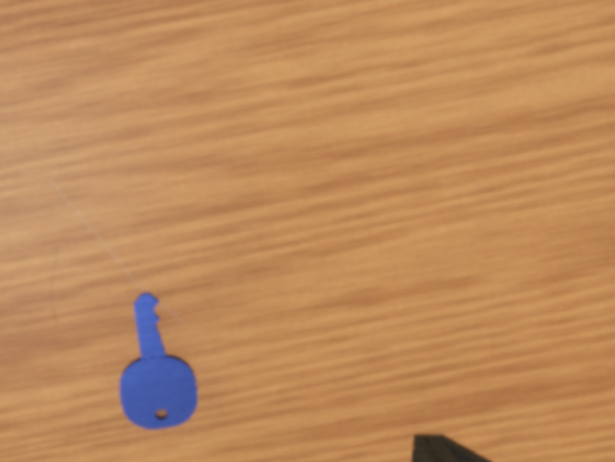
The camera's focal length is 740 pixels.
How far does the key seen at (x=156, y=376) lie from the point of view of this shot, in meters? 0.232 m
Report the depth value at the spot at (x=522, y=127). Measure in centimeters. 23.6 cm
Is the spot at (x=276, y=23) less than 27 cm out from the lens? Yes
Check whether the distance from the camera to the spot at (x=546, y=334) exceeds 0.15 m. Yes
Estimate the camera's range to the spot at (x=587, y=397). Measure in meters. 0.261 m
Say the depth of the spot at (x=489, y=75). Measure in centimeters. 23.0 cm
